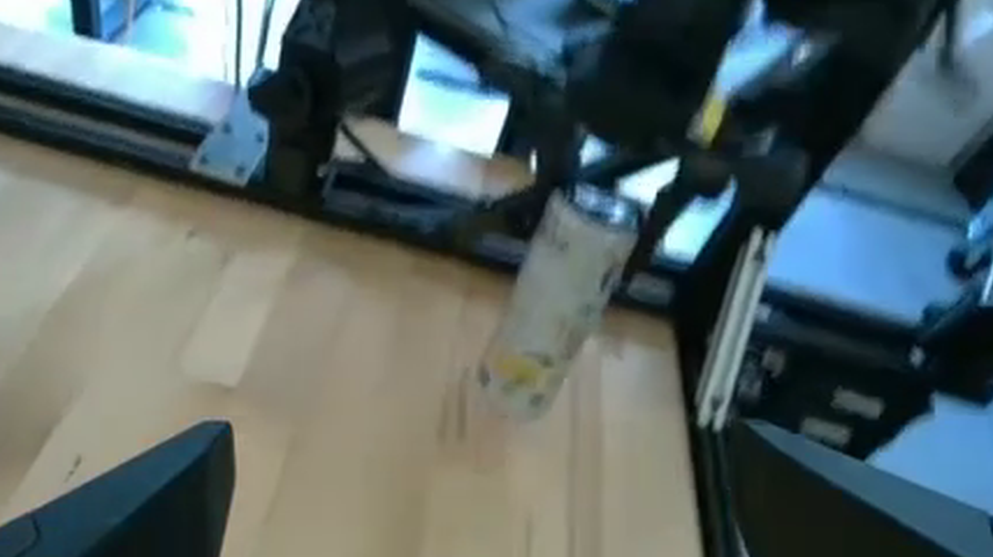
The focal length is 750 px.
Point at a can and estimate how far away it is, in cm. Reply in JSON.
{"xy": [585, 240], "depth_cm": 42.7}
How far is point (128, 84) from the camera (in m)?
0.70
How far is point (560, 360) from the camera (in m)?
0.48
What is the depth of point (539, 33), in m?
0.83
